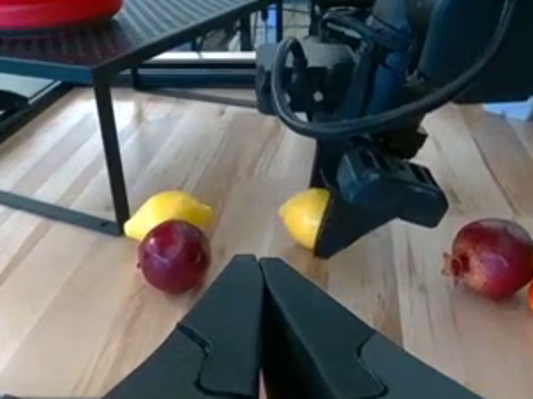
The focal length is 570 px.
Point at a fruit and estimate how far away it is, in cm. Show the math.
Position in the image: (173, 253)
Opposite edges: (173, 221), (173, 293)
Apparent size = 293 - 221 = 72 px
True size ≈ 4.8 cm
Distance from the camera = focal length · true size / apparent size = 570 · 4.8 / 72 = 38.0 cm
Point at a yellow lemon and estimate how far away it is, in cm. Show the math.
Position in the image: (173, 205)
Opposite edges: (131, 218), (208, 207)
Apparent size = √((208 - 131)² + (218 - 207)²) = 78 px
True size ≈ 5.8 cm
Distance from the camera = focal length · true size / apparent size = 570 · 5.8 / 78 = 42.4 cm
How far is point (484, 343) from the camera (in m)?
0.323
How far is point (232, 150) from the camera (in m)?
0.594
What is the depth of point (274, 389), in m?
0.087
